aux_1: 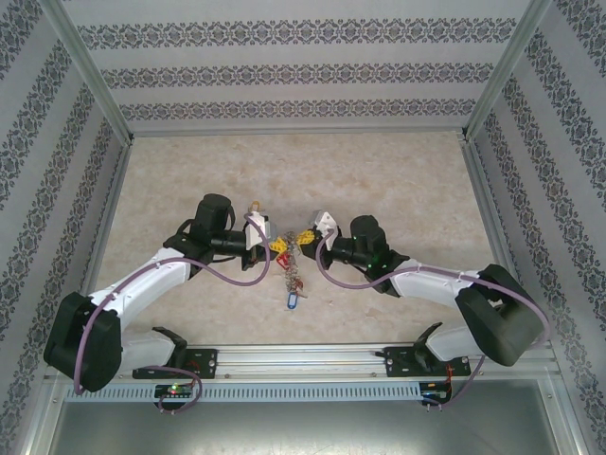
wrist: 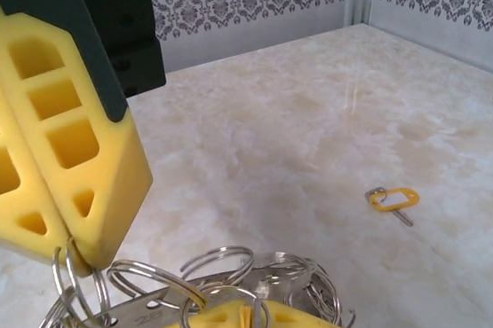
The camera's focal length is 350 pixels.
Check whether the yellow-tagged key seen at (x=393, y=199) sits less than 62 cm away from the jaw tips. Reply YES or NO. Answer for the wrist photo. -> YES
